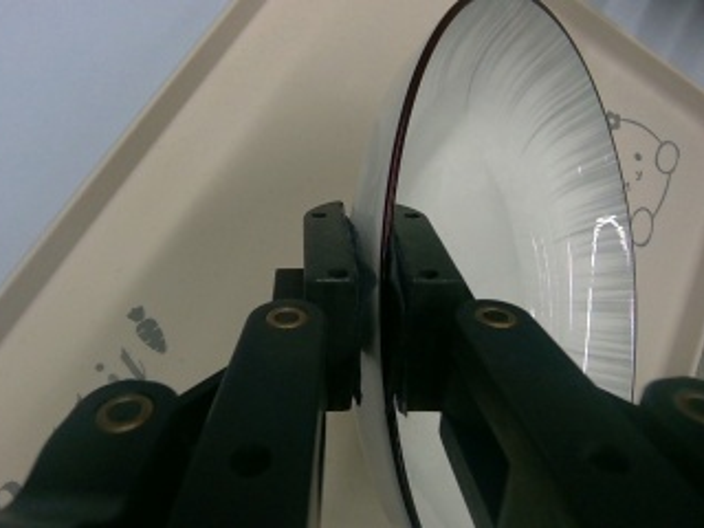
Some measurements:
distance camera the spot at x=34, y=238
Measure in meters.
Approximately 0.175 m.
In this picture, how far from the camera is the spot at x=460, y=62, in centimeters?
Approximately 14.9 cm.
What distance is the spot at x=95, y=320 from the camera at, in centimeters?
Approximately 17.4 cm.
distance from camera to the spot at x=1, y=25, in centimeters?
Approximately 18.7 cm.
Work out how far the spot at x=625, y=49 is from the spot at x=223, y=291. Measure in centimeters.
Approximately 25.5 cm.
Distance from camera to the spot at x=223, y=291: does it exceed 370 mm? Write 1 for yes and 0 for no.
0
